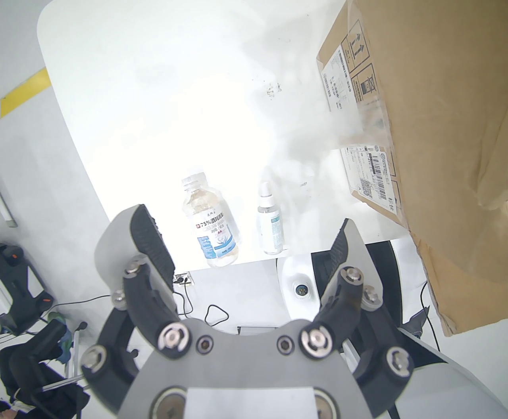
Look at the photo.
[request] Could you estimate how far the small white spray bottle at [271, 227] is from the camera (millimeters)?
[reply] That's 348mm.
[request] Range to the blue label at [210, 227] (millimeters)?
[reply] Around 336mm.
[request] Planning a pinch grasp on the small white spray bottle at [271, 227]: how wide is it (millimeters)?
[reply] 39mm, roughly.
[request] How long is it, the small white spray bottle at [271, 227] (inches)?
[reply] Around 5in, longest side.
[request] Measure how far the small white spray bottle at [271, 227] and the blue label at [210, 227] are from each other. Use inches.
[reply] About 4in, straight-line.
